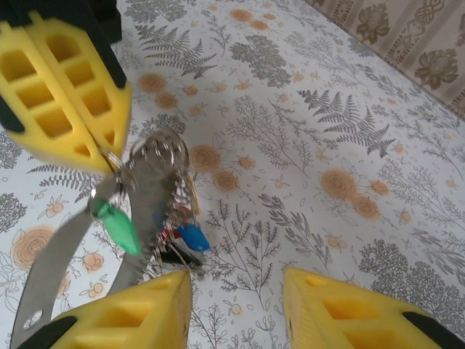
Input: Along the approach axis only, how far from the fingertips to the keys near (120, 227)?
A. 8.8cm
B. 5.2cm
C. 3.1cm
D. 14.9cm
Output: B
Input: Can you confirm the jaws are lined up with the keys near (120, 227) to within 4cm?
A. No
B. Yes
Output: A
